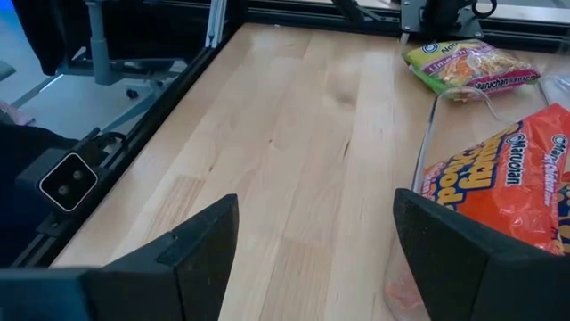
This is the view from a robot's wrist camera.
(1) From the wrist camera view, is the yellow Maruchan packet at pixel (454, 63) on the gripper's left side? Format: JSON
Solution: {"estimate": false}
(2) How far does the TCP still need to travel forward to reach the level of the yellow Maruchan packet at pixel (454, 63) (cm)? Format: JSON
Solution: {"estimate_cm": 29.4}
